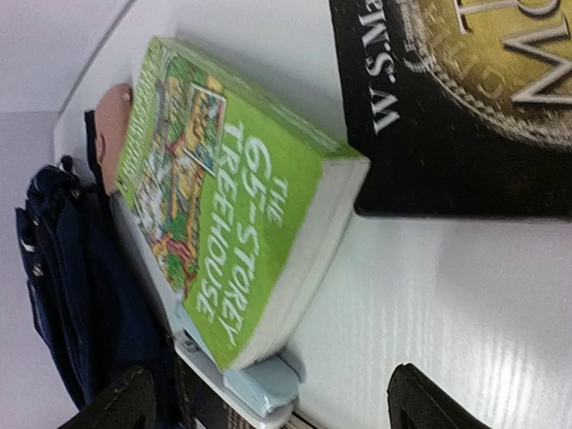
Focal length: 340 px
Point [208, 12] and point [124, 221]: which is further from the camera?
Point [124, 221].

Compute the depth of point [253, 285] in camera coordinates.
14.6 centimetres.

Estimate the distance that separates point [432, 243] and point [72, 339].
31.3 centimetres.

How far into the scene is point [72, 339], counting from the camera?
25.8 centimetres.

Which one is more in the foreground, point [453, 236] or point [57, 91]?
Point [453, 236].

